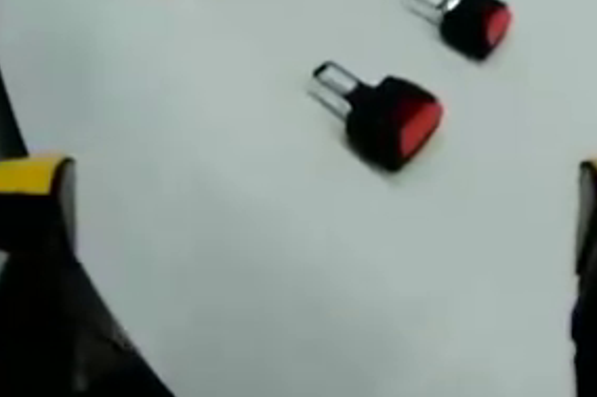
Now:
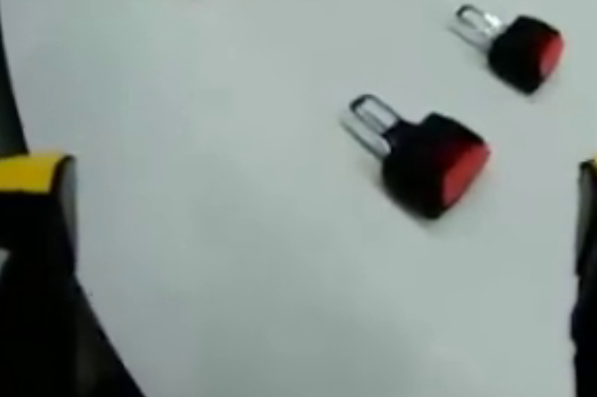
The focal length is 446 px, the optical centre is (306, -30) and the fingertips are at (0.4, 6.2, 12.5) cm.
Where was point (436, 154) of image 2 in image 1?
[393, 112]
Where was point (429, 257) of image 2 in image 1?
[393, 209]
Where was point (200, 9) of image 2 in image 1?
out of view
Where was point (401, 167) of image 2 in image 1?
[362, 124]
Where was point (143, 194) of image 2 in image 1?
[130, 166]
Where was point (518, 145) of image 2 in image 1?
[470, 105]
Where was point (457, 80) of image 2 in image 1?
[410, 48]
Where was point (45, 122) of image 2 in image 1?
[34, 106]
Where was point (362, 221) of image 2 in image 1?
[329, 178]
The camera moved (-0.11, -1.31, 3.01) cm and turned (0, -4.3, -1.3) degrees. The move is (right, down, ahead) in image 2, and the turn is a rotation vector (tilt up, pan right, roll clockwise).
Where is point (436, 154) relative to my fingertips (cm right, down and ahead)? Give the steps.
Same point in image 1: (393, 112)
Lens distortion: too large to triangulate
Depth by eye ≈ 21.1 cm
Right of the camera ≈ 6.8 cm
Down from the camera ≈ 9.6 cm
From the fingertips = (right, down, depth) − fingertips = (6.8, 9.6, 21.1) − (0.4, 6.2, 12.5) = (6.4, 3.4, 8.6) cm
Would the fingertips close on that exact spot? no
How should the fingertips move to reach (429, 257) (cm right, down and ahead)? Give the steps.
Same point in image 1: (393, 209)
Lens distortion: too large to triangulate
Depth by eye ≈ 19.1 cm
Right of the camera ≈ 6.5 cm
Down from the camera ≈ 15.0 cm
From the fingertips = (right, down, depth) − fingertips = (6.5, 15.0, 19.1) − (0.4, 6.2, 12.5) = (6.1, 8.8, 6.6) cm
Would the fingertips close on that exact spot? no
